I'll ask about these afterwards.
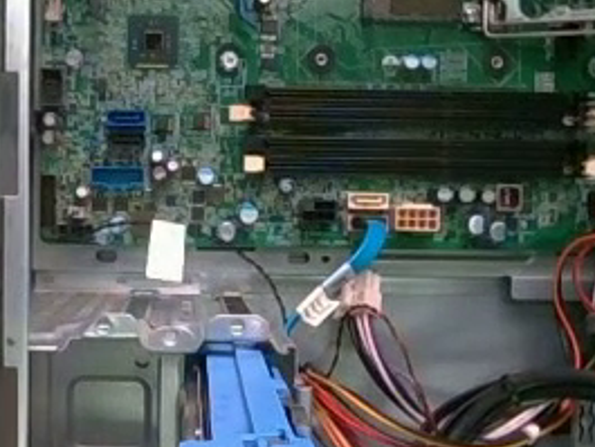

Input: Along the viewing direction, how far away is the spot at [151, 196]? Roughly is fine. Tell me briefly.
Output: 37 centimeters from the camera.
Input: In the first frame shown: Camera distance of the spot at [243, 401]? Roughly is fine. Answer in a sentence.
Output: I'd say 19 centimeters.
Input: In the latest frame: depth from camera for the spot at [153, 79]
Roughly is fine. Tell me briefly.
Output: About 37 centimeters.
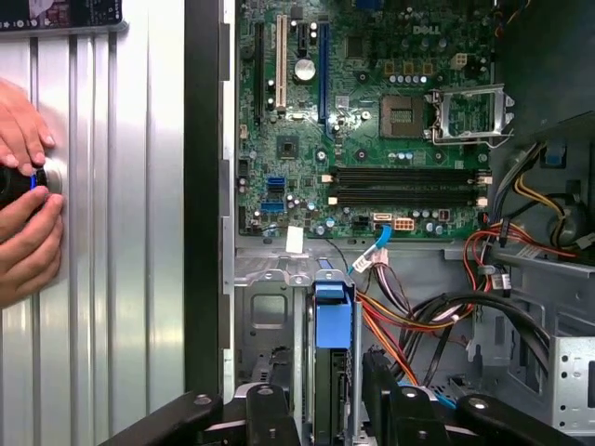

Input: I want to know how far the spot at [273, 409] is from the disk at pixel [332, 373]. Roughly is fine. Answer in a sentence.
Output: It's about 14 centimeters.
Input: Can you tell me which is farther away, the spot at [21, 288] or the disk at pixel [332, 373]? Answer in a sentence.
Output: It's the spot at [21, 288].
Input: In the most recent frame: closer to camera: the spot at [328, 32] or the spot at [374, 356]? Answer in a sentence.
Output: That's the spot at [374, 356].
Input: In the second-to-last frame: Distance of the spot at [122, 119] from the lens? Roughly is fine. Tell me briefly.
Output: Roughly 37 centimeters.
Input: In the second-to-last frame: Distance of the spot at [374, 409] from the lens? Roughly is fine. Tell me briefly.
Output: Somewhere near 34 centimeters.
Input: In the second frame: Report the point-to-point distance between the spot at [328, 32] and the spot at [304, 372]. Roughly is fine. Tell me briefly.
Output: Roughly 30 centimeters.
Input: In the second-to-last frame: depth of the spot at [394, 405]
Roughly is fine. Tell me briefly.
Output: Depth: 40 centimeters.
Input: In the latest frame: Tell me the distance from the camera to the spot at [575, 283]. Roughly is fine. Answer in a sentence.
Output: The spot at [575, 283] sits about 24 centimeters away.
